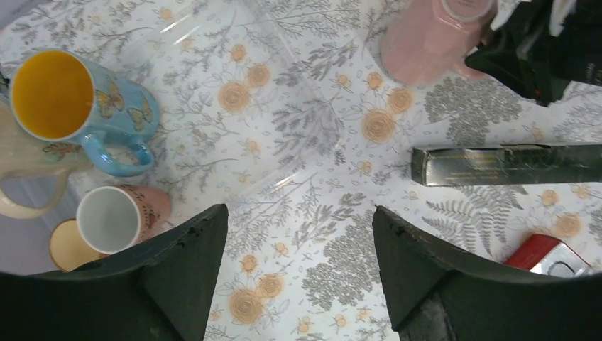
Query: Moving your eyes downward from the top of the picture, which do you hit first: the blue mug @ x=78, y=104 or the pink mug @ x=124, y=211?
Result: the blue mug
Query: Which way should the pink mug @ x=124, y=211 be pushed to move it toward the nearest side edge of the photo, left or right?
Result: left
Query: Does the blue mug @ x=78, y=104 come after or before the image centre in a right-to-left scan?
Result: after
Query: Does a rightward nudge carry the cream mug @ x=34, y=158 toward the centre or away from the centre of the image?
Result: toward the centre
